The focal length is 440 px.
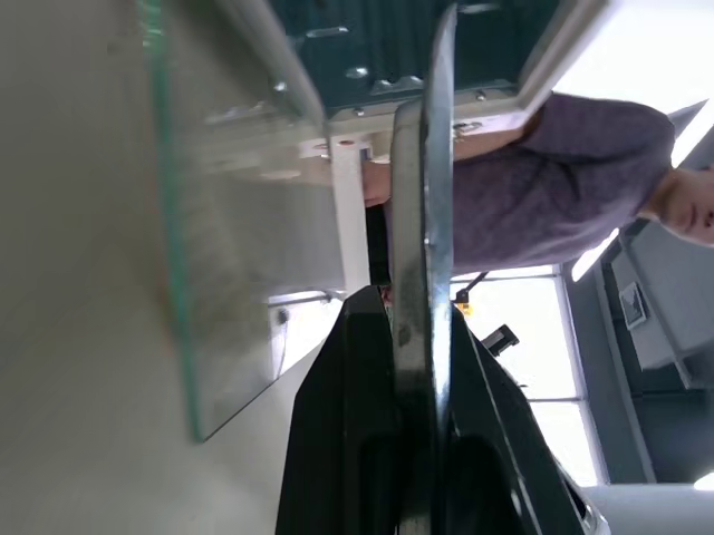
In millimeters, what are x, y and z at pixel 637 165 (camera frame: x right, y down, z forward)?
(597, -222, 927)

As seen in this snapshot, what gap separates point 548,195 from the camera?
0.954 metres

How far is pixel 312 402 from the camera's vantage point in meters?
0.065

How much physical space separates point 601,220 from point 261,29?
0.965 meters

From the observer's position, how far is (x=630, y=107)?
2.935 feet

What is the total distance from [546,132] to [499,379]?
3.095 ft

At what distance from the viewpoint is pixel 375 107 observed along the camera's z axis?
33.3 centimetres

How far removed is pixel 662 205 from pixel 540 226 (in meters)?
0.303

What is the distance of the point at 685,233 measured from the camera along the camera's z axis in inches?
39.34

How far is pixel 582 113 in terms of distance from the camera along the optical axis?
0.884 meters

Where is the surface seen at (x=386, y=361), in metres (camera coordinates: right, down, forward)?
(0.005, 0.014, 0.068)

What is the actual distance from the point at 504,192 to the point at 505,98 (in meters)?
0.654

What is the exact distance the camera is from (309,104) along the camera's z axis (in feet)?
1.016

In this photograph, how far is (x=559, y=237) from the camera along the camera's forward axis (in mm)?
1004

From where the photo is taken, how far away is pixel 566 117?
883mm

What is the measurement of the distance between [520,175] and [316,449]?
3.224 ft

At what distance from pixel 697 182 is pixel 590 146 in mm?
290

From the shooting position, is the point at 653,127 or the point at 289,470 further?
the point at 653,127

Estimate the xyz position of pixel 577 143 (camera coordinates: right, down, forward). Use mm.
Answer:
(450, -258, 893)
